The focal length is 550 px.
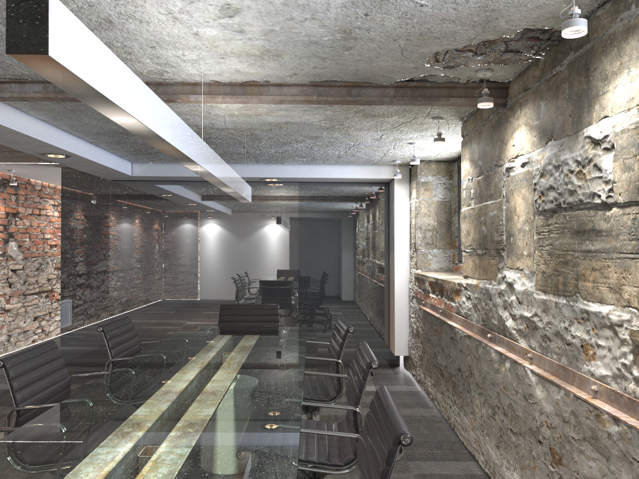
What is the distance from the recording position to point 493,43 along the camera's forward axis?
93.3 inches

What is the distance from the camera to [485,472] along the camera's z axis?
3205 mm

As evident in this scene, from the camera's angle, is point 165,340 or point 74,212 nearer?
point 165,340

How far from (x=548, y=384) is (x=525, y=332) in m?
0.30

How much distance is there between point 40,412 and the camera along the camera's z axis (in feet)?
7.90

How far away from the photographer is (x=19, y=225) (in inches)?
204

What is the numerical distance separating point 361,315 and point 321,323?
1.46 feet

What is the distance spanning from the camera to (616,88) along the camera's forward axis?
1828mm

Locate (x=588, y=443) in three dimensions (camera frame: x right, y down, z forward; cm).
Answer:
(97, 73, 199)

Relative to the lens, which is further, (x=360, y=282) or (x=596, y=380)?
(x=360, y=282)

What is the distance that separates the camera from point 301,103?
2.93m

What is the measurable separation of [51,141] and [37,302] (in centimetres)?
228

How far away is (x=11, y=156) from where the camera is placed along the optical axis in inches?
199

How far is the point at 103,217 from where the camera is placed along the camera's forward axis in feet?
19.9

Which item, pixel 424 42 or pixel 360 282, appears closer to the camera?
pixel 424 42

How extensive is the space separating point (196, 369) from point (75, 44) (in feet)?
6.17

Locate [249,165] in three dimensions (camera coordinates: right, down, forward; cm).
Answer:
(-72, -76, 567)

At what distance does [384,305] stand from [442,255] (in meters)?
1.02

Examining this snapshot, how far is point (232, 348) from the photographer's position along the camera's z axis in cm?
321

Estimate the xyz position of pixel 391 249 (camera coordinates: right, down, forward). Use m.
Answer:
(0.77, 0.11, 5.89)

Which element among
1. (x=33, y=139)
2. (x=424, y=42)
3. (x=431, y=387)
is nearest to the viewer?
(x=424, y=42)

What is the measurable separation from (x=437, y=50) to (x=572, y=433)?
1638 millimetres

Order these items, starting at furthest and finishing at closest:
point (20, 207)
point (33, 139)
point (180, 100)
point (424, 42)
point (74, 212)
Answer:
point (74, 212) → point (20, 207) → point (33, 139) → point (180, 100) → point (424, 42)
